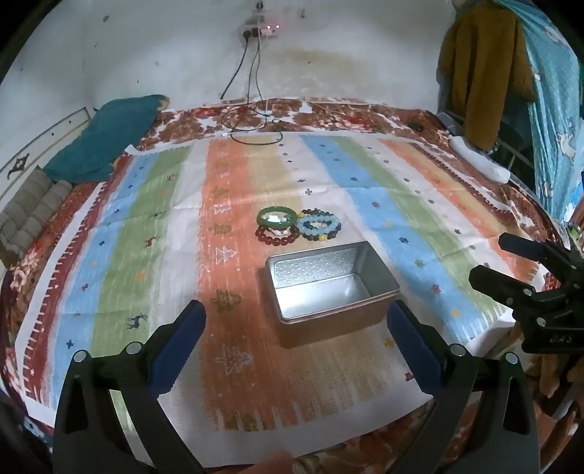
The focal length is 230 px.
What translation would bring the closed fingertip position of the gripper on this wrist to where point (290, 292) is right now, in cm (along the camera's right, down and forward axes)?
(-0.7, 3.7, 17.6)

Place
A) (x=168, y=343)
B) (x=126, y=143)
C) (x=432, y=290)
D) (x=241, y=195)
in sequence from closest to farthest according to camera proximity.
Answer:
1. (x=168, y=343)
2. (x=432, y=290)
3. (x=241, y=195)
4. (x=126, y=143)

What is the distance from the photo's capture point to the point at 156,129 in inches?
30.00

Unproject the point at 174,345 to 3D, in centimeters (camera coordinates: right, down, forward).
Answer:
(-4.9, 4.2, 7.3)

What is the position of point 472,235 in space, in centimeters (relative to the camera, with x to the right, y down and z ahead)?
(44.8, -1.3, 43.9)

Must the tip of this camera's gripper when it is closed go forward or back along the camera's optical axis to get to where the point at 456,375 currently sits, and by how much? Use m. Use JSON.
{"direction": "back", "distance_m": 0.081}

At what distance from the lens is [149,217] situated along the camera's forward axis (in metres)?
0.40

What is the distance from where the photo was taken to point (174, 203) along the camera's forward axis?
17.25 inches

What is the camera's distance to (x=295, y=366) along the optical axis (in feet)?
0.76

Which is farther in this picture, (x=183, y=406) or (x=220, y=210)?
(x=220, y=210)

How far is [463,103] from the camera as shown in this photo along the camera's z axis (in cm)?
83.1

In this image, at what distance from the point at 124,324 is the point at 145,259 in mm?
126

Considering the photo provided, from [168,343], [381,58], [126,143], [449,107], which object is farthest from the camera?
[449,107]

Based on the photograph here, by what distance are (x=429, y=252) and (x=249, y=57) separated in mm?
1107

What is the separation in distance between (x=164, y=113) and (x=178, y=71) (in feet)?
0.77

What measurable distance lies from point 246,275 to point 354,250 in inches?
6.30

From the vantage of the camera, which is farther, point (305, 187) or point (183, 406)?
point (305, 187)

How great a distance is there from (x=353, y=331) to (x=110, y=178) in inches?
30.18

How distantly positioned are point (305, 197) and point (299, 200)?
0.02 metres

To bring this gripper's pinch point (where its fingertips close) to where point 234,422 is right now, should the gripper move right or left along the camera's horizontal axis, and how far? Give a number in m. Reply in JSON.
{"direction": "left", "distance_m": 0.063}

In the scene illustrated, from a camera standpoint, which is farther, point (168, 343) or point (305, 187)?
point (305, 187)

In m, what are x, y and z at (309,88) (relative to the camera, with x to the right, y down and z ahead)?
(0.070, -0.794, 0.974)

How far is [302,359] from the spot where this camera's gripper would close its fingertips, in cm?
15.0

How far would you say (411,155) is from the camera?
0.77 m

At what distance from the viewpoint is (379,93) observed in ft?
3.40

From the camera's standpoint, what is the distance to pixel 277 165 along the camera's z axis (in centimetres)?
58.4

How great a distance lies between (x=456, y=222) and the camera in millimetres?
471
